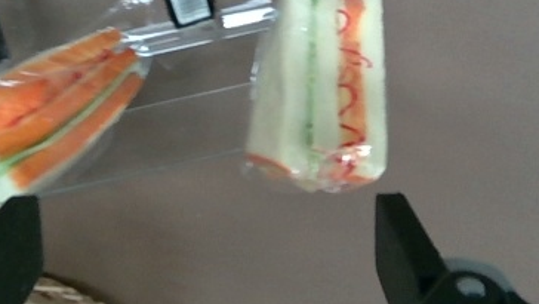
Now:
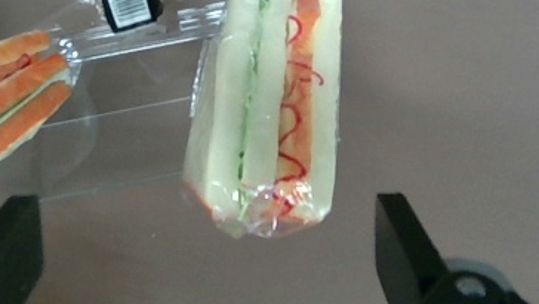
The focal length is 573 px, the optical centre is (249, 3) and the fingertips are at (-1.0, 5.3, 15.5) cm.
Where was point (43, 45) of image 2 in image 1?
[117, 41]
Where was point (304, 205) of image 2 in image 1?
[363, 166]
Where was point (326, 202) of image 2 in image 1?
[381, 164]
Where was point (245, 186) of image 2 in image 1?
[315, 150]
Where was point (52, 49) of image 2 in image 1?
[124, 44]
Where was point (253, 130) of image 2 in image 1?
[318, 105]
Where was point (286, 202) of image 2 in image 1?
[348, 164]
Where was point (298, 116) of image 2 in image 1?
[353, 93]
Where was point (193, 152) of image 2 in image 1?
[260, 127]
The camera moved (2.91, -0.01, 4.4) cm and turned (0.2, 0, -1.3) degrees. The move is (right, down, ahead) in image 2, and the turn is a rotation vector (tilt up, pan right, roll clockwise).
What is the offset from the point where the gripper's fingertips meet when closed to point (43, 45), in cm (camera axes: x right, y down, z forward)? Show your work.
Same point in image 1: (117, 41)
Lens distortion: small
Corrected for the turn = (117, 41) rotated by (-0.2, 0, 1.3) degrees = (116, 40)
Shift in x = 116 - 43 = 73 px
Pixels from centre = 116 - 249 = -133 px
Depth = (focal length × move right - pixels from centre × move ahead) / shift = (573 × 2.91 - (-133) × 4.4) / 73 = (1667.43 - (-585.2)) / 73 = 2252.63 / 73 = 30.9 cm
Right of the camera = (x - centre x) × depth / focal length = (43 - 249) × 30.9 / 573 = -11.1 cm
Down from the camera = (y - centre y) × depth / focal length = (45 - 3) × 30.9 / 573 = 2.3 cm
From the fingertips = (right, down, depth) - fingertips = (-11.1, 2.3, 30.9) - (-1.0, 5.3, 15.5) = (-10.1, -3.0, 15.4) cm
Is that point where the fingertips would close? no
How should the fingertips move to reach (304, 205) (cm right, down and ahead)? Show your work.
Same point in image 1: (363, 166)
Lens distortion: small
Corrected for the turn = (363, 166) rotated by (-0.2, 0, 1.3) degrees = (359, 171)
Shift in x = 359 - 304 = 55 px
Pixels from centre = 359 - 249 = 110 px
Depth = (focal length × move right - pixels from centre × move ahead) / shift = (573 × 2.91 - 110 × 4.4) / 55 = (1667.43 - 484) / 55 = 1183.43 / 55 = 21.5 cm
Right of the camera = (x - centre x) × depth / focal length = (304 - 249) × 21.5 / 573 = 2.1 cm
Down from the camera = (y - centre y) × depth / focal length = (205 - 3) × 21.5 / 573 = 7.6 cm
From the fingertips = (right, down, depth) - fingertips = (2.1, 7.6, 21.5) - (-1.0, 5.3, 15.5) = (3.1, 2.3, 6.0) cm
Is that point where the fingertips would close? no
